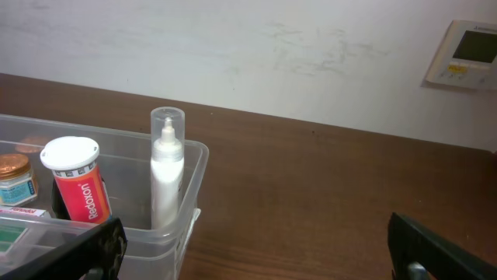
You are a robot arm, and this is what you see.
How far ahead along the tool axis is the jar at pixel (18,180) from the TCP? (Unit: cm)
16.1 centimeters.
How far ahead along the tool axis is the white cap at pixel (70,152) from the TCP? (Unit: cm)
8.7 centimeters.
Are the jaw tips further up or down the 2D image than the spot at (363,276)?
Up.
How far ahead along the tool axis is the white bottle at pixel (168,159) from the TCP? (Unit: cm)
13.4 centimeters.
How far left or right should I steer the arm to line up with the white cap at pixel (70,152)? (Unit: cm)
12.7 centimeters left.
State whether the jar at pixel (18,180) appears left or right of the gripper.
Left.
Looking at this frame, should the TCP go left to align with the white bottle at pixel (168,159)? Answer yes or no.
Yes.
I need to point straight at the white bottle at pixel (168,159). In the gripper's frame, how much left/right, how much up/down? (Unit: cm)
7.4 centimeters left, then 4.4 centimeters down.
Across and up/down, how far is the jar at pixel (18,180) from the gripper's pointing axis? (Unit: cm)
25.6 centimeters left, then 8.6 centimeters down.
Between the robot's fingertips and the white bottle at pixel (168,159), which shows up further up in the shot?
The white bottle at pixel (168,159).
